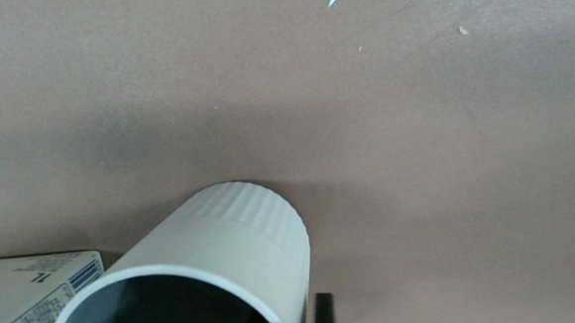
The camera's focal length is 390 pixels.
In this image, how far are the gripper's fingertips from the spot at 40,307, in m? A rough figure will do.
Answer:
About 0.12 m from the spot at 40,307.
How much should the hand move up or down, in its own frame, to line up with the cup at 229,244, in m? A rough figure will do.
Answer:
Moving 0.04 m up aligns it.
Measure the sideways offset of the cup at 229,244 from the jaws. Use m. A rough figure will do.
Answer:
Looks like 0.02 m left.
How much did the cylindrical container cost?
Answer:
I can't tell its price from this photo.
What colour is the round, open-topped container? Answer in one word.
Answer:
White
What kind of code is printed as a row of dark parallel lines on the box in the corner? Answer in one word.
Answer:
Barcode
